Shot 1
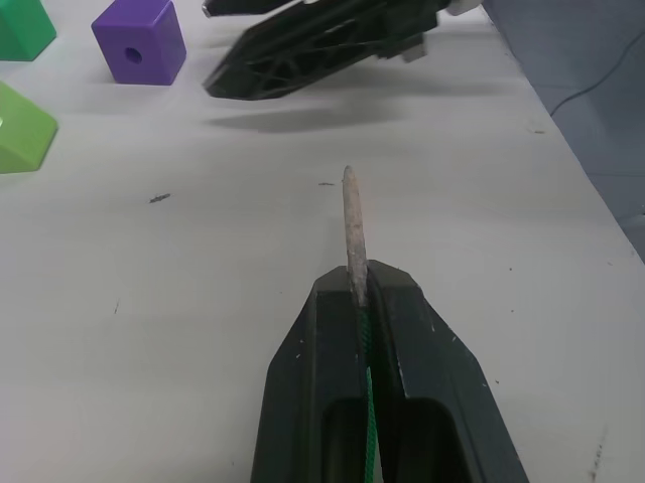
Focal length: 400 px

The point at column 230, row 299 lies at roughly five inches from the camera.
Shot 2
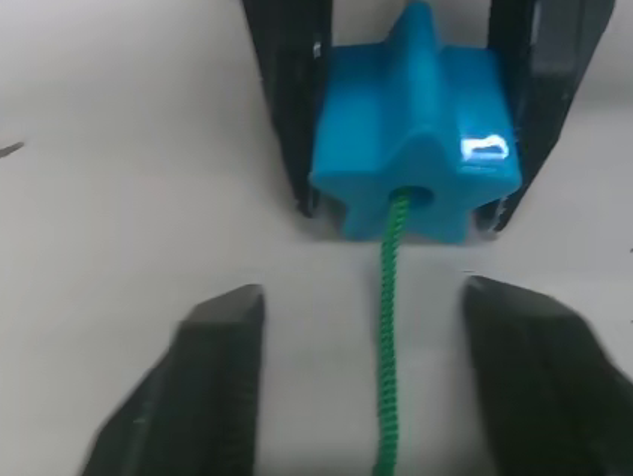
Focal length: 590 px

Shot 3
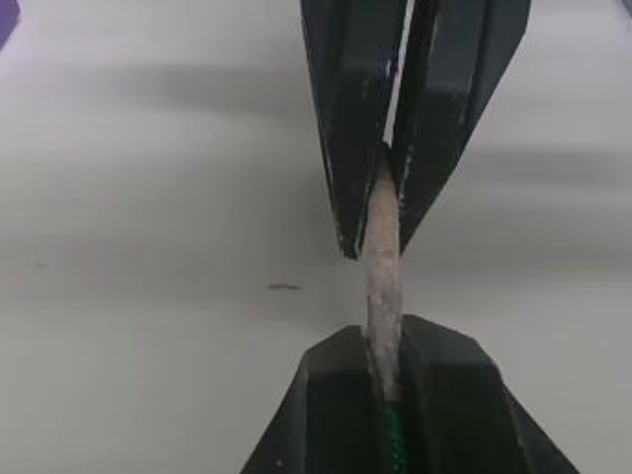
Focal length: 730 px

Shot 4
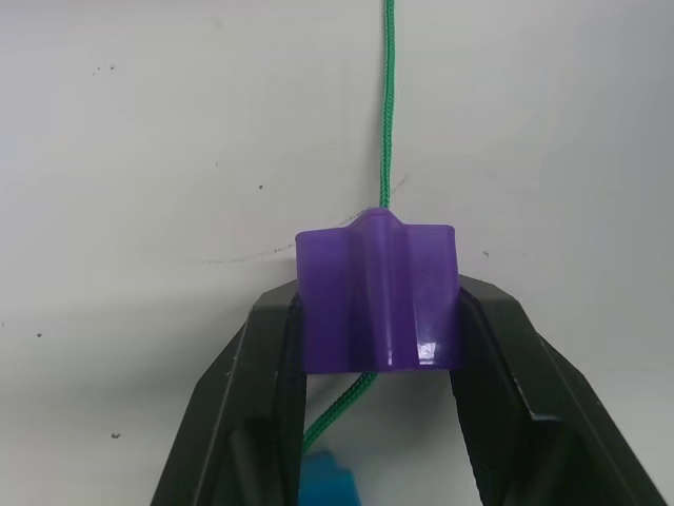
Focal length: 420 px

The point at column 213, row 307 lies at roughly four inches from the camera.
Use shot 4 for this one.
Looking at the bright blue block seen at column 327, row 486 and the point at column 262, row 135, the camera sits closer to the bright blue block seen at column 327, row 486.
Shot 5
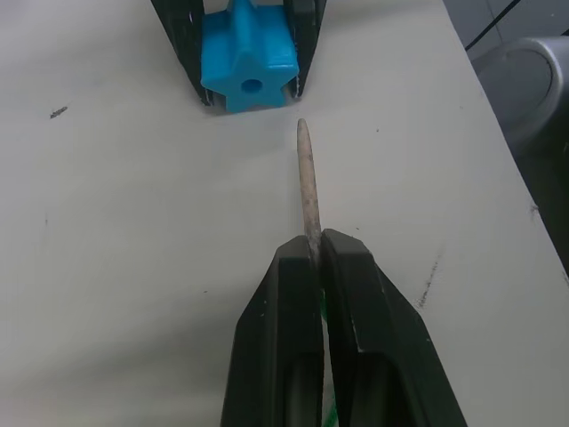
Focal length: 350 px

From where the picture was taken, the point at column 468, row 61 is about five inches away.
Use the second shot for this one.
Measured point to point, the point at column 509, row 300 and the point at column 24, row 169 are four inches apart.
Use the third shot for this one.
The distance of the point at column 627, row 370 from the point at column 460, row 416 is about three inches.
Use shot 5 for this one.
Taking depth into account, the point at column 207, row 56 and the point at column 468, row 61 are four inches apart.
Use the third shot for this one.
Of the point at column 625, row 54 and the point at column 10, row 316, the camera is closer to the point at column 10, row 316.
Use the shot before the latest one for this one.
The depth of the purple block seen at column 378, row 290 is three inches.
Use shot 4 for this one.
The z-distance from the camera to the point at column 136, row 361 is four inches.
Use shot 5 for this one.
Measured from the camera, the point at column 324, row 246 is four inches away.
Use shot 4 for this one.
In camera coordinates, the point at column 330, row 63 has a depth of five inches.
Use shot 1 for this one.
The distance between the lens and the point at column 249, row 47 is six inches.
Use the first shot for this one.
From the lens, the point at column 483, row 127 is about seven inches away.
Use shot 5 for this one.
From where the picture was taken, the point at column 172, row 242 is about five inches away.
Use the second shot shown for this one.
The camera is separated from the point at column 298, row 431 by four inches.
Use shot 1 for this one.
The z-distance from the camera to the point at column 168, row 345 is four inches.
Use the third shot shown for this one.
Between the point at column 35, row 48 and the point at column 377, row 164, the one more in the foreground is the point at column 377, row 164.
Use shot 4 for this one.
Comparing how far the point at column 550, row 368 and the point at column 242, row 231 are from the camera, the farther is the point at column 242, row 231.
